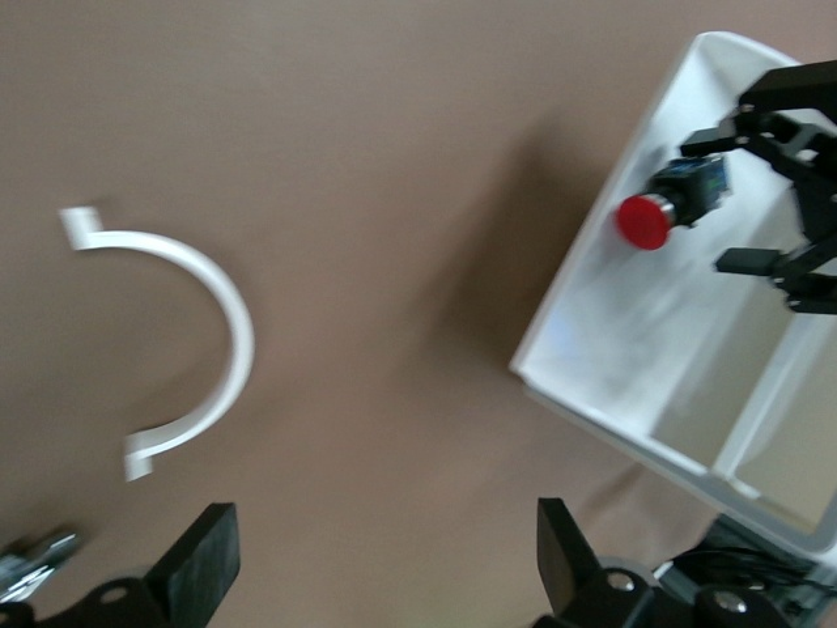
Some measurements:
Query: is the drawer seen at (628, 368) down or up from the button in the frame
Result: down
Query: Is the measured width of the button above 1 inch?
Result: yep
